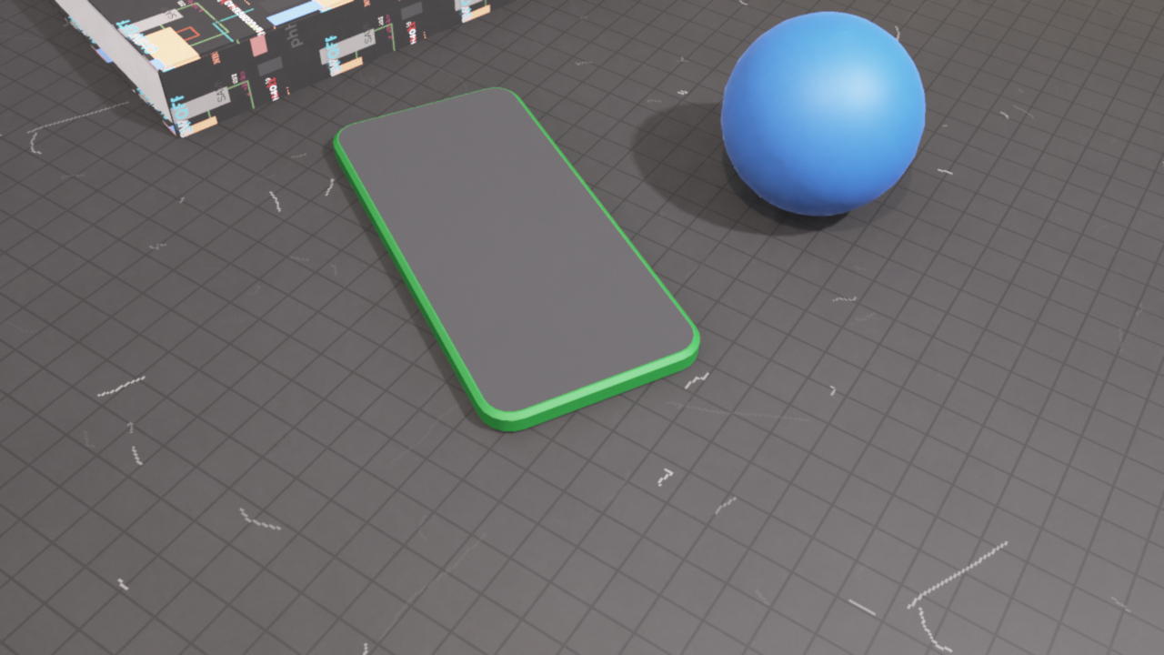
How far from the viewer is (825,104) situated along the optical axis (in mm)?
340

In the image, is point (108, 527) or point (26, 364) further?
point (26, 364)

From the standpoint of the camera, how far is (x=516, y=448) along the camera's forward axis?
0.32 m

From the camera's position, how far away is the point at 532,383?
32.3 cm

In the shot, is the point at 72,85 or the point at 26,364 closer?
the point at 26,364

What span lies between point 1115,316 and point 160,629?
300 mm

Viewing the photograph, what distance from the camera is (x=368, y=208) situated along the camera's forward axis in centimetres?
37.4

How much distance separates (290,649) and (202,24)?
0.24 m

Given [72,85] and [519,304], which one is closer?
[519,304]

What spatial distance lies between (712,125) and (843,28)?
0.272ft

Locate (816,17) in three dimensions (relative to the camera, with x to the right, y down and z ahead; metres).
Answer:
(0.075, -0.099, 0.355)

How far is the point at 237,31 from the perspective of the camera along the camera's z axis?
1.324 ft

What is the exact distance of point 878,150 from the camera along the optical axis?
34.6 centimetres

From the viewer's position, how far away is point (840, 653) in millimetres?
277

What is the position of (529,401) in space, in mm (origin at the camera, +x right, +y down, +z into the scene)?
(-15, 21, 318)

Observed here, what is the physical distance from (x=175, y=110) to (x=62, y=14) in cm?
10.4

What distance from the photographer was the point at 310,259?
366 mm

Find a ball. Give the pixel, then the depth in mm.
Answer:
[823, 114], 341 mm
